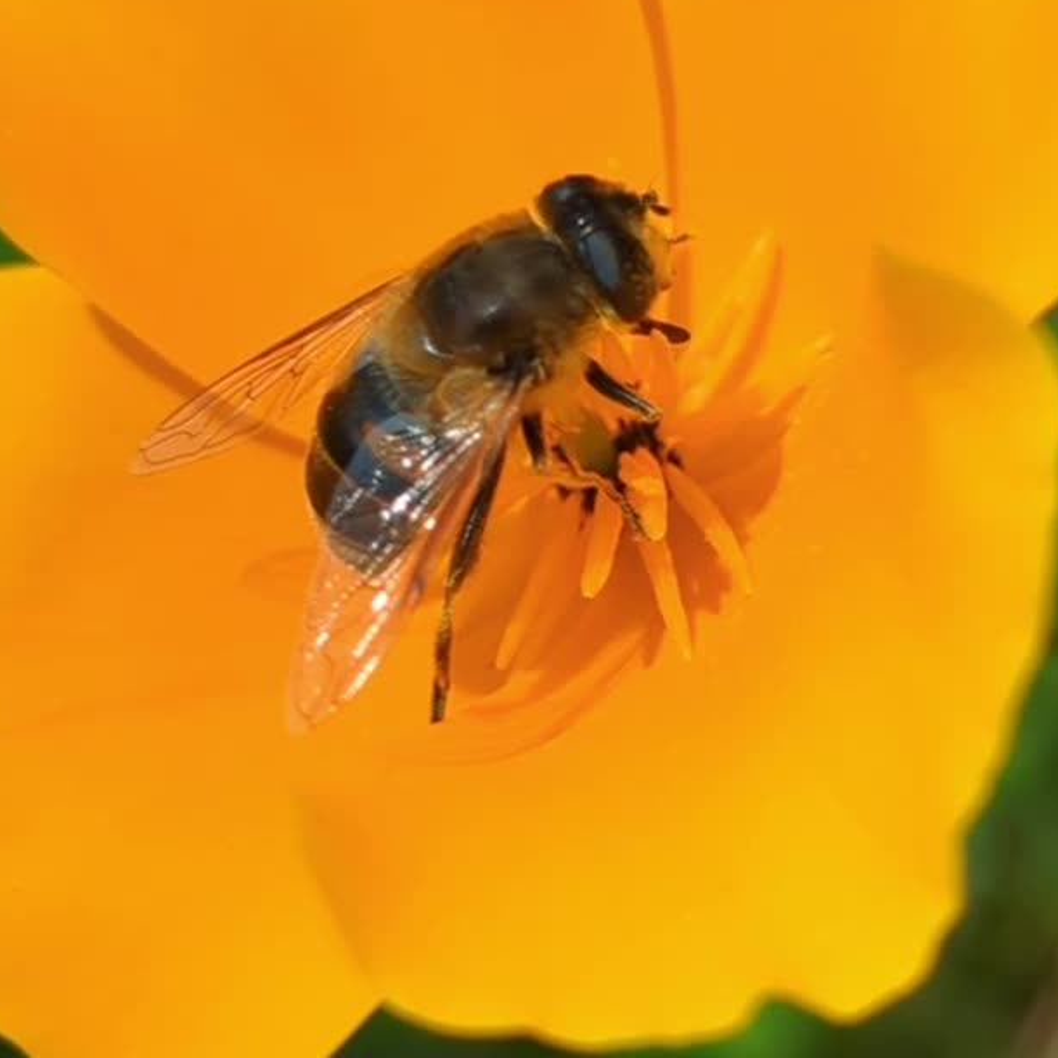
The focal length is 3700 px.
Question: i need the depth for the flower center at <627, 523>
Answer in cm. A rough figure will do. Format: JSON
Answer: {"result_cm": 9}

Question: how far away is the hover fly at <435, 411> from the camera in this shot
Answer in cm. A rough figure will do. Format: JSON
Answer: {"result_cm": 9}

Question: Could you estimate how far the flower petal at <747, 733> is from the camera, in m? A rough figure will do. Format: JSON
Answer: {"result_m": 0.08}

